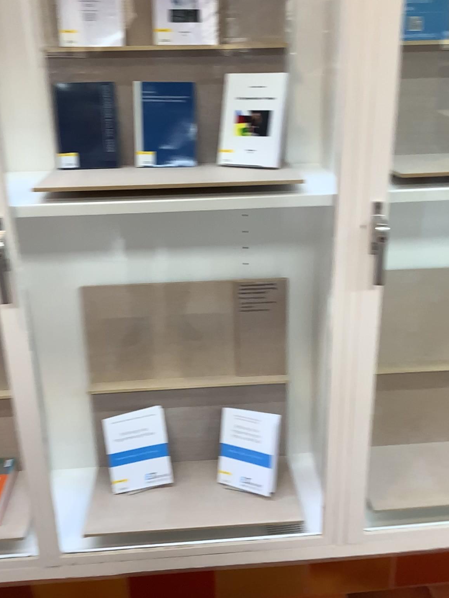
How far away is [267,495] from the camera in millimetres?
1854

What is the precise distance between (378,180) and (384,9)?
1.30 feet

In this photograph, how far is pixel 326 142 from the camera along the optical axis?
1.34 meters

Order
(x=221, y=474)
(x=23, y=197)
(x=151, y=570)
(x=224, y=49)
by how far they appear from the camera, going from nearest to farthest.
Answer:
(x=23, y=197), (x=224, y=49), (x=151, y=570), (x=221, y=474)

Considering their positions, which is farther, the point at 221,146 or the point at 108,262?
the point at 108,262

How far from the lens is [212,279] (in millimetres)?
1797

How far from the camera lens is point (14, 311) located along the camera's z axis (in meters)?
1.44

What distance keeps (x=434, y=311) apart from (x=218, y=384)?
70 cm

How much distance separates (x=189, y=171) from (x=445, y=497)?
1.21m

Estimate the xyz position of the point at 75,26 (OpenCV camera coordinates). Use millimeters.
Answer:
(-364, -666, 1481)

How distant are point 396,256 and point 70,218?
0.96m

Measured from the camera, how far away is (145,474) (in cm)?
191

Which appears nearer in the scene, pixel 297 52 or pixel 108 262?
pixel 297 52

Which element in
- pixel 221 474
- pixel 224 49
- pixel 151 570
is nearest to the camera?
pixel 224 49

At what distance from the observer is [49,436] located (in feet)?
6.33

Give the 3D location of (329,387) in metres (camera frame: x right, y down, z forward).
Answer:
(0.26, 0.22, 1.56)

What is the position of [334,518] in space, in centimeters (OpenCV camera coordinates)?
(30, 59, 171)

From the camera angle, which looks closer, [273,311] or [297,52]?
[297,52]

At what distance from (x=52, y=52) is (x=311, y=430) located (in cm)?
120

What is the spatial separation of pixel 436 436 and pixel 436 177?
93 cm

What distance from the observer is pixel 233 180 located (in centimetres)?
137

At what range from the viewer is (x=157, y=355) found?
1.87m

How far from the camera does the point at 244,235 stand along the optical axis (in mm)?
1769
